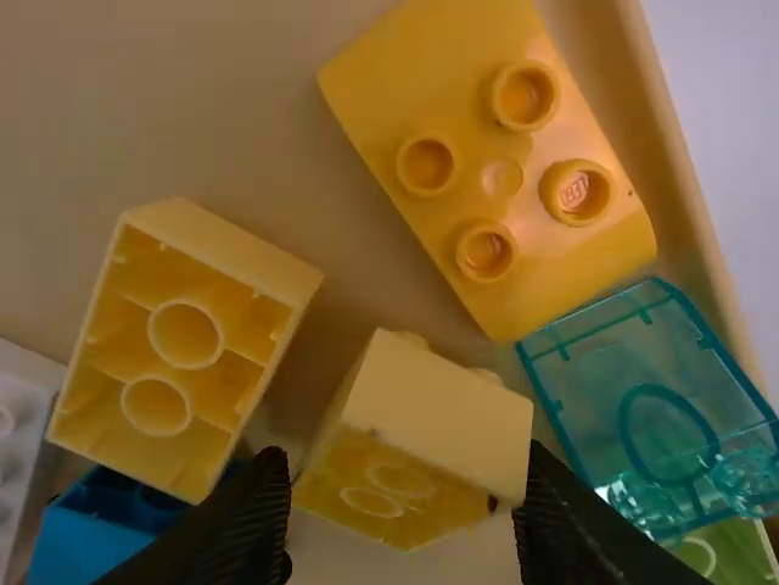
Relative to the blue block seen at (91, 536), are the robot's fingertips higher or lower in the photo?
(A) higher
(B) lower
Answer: (A) higher
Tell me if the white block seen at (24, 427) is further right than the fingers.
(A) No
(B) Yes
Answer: (A) No
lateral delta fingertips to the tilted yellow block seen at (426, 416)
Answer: right: 4 millimetres
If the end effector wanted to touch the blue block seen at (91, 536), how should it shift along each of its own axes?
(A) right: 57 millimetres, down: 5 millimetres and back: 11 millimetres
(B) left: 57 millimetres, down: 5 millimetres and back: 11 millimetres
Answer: (B) left: 57 millimetres, down: 5 millimetres and back: 11 millimetres
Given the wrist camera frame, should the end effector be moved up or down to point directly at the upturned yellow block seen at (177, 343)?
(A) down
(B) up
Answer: (B) up
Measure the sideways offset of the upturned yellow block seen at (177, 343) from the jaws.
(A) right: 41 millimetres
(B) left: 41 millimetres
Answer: (B) left: 41 millimetres
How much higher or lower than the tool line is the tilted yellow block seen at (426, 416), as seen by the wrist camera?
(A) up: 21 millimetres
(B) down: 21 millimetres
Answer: (A) up: 21 millimetres
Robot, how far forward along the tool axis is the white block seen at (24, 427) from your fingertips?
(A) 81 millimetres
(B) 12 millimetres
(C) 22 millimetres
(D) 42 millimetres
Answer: (B) 12 millimetres
